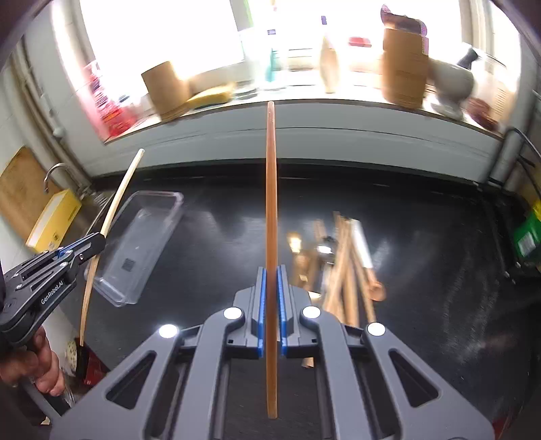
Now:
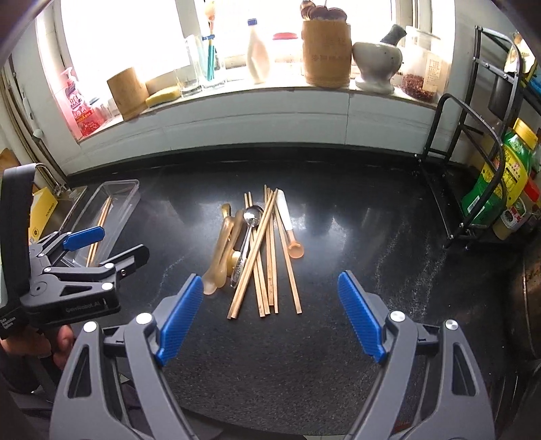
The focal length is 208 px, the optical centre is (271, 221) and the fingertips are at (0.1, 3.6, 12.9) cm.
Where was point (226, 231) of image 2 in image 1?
[298, 267]
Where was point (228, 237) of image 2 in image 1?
[304, 276]
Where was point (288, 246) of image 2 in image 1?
[367, 286]
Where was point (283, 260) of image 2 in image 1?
[361, 301]
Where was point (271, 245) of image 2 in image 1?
[348, 284]
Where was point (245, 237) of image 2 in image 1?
[321, 275]
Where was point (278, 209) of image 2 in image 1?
[353, 242]
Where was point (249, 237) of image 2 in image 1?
[326, 276]
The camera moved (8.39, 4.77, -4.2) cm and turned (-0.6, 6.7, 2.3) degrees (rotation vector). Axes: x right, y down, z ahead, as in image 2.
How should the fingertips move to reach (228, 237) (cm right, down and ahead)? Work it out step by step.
Match in image 1: (304, 276)
Lens distortion: small
With the camera's turn undone = (304, 276) rotated by (0.6, -6.7, -2.3) degrees = (281, 272)
Shift in x = 281 - 228 = 53 px
Pixels from centre = 281 - 271 = 10 px
Depth = (focal length · move right - pixels from centre · move ahead) / shift = (208 · 8.39 - 10 · (-4.2)) / 53 = (1745.12 - (-42)) / 53 = 1787.12 / 53 = 33.7 cm
Right of the camera = (x - centre x) · depth / focal length = (228 - 271) · 33.7 / 208 = -7.0 cm
Down from the camera = (y - centre y) · depth / focal length = (237 - 221) · 33.7 / 208 = 2.6 cm
From the fingertips = (right, down, depth) - fingertips = (-7.0, 2.6, 33.7) - (0.1, 3.6, 12.9) = (-7.1, -1.0, 20.8) cm
Would closing now pinch that exact spot? no
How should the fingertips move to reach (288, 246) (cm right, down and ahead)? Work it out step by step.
Match in image 1: (367, 286)
Lens distortion: too large to triangulate
Estimated depth ≈ 32.9 cm
Right of the camera = (x - centre x) · depth / focal length = (288 - 271) · 32.9 / 208 = 2.7 cm
Down from the camera = (y - centre y) · depth / focal length = (246 - 221) · 32.9 / 208 = 4.0 cm
From the fingertips = (right, down, depth) - fingertips = (2.7, 4.0, 32.9) - (0.1, 3.6, 12.9) = (2.6, 0.4, 20.0) cm
Would closing now pinch that exact spot? no
